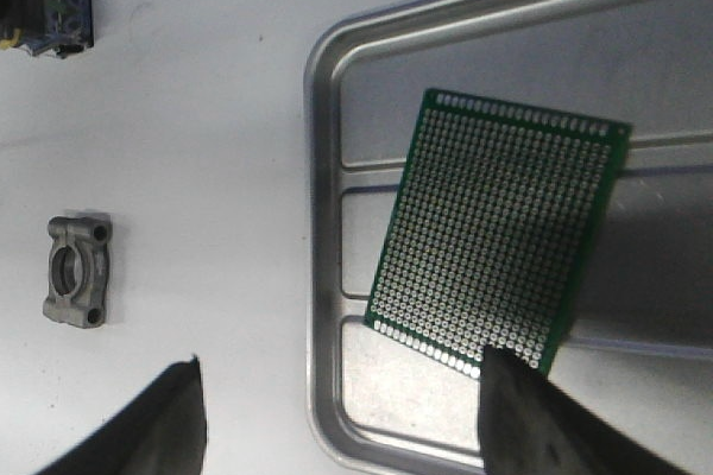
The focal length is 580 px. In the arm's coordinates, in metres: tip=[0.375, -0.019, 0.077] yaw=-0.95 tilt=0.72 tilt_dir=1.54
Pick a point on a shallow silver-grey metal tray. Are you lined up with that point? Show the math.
Shallow silver-grey metal tray: at (346, 124)
Going straight down, the gripper lands at: (476, 354)
Error right in the picture: about -0.043 m
Error up in the picture: about 0.075 m
Picture right, in the arm's axes = (cos(yaw), sin(yaw)) = (cos(-0.95), sin(-0.95)) = (0.582, -0.813)
Picture up, in the arm's axes = (-sin(yaw), cos(yaw)) = (0.813, 0.582)
Move = error right * picture right + error up * picture up = -0.043 * (0.582, -0.813) + 0.075 * (0.813, 0.582) = (0.036, 0.079) m
Goal = tip + move = (0.375, -0.019) + (0.036, 0.079) = (0.411, 0.060) m
Distance to move = sqrt(0.036^2 + 0.079^2) = 0.087 m
Lined up (within 0.02 m)? 0.087 >= 0.02, so no
